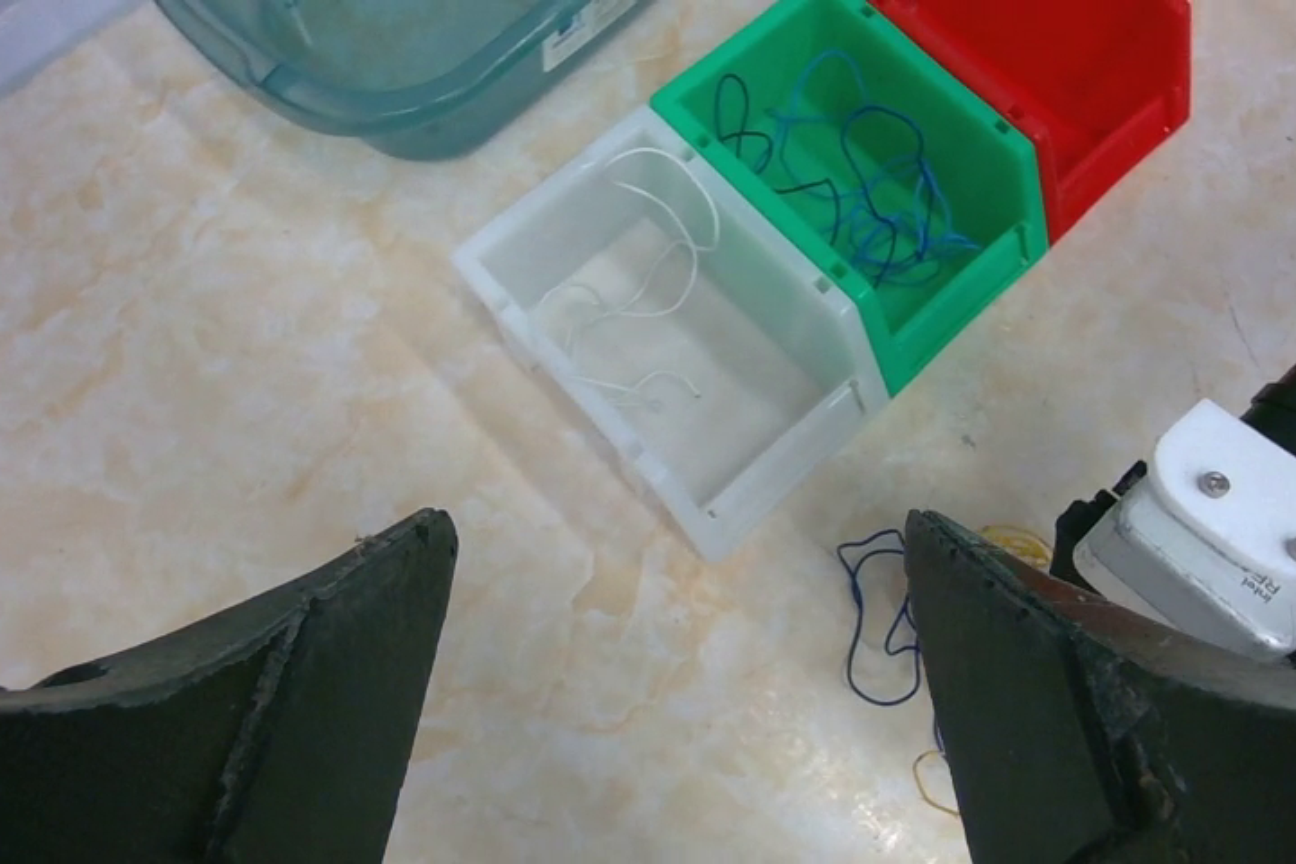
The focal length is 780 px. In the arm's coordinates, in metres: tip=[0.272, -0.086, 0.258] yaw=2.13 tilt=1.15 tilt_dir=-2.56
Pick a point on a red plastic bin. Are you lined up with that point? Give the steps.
Red plastic bin: pixel (1075, 63)
Where the gripper would land if lowered vertically: (704, 610)
Error right in the image ≈ 0.214 m
Error up in the image ≈ 0.300 m
Image right, in the arm's axes = (cos(yaw), sin(yaw)) = (cos(2.13), sin(2.13)) = (-0.531, 0.848)
Image up, in the arm's axes = (-sin(yaw), cos(yaw)) = (-0.848, -0.531)
Move = error right × image right + error up × image up = 0.214 × (-0.531, 0.848) + 0.300 × (-0.848, -0.531) = (-0.368, 0.022) m
Goal = tip + move = (0.272, -0.086) + (-0.368, 0.022) = (-0.096, -0.064) m
Length of the move = √((-0.368)² + 0.022²) = 0.369 m
Lined up (within 0.02 m)? 0.369 ≥ 0.02, so no
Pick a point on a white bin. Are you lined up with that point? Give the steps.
White bin: pixel (762, 346)
Where the gripper would land if lowered vertically: (704, 610)
Error right in the image ≈ 0.032 m
Error up in the image ≈ 0.138 m
Image right, in the arm's axes = (cos(yaw), sin(yaw)) = (cos(2.13), sin(2.13)) = (-0.531, 0.848)
Image up, in the arm's axes = (-sin(yaw), cos(yaw)) = (-0.848, -0.531)
Move = error right × image right + error up × image up = 0.032 × (-0.531, 0.848) + 0.138 × (-0.848, -0.531) = (-0.134, -0.046) m
Goal = tip + move = (0.272, -0.086) + (-0.134, -0.046) = (0.138, -0.132) m
Length of the move = √((-0.134)² + (-0.046)²) = 0.142 m
Lined up (within 0.02 m)? 0.142 ≥ 0.02, so no
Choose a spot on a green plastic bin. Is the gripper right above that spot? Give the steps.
Green plastic bin: pixel (980, 153)
Where the gripper would land if lowered vertically: (704, 610)
Error right in the image ≈ 0.138 m
Error up in the image ≈ 0.213 m
Image right, in the arm's axes = (cos(yaw), sin(yaw)) = (cos(2.13), sin(2.13)) = (-0.531, 0.848)
Image up, in the arm's axes = (-sin(yaw), cos(yaw)) = (-0.848, -0.531)
Move = error right × image right + error up × image up = 0.138 × (-0.531, 0.848) + 0.213 × (-0.848, -0.531) = (-0.254, 0.004) m
Goal = tip + move = (0.272, -0.086) + (-0.254, 0.004) = (0.018, -0.082) m
Length of the move = √((-0.254)² + 0.004²) = 0.254 m
Lined up (within 0.02 m)? 0.254 ≥ 0.02, so no
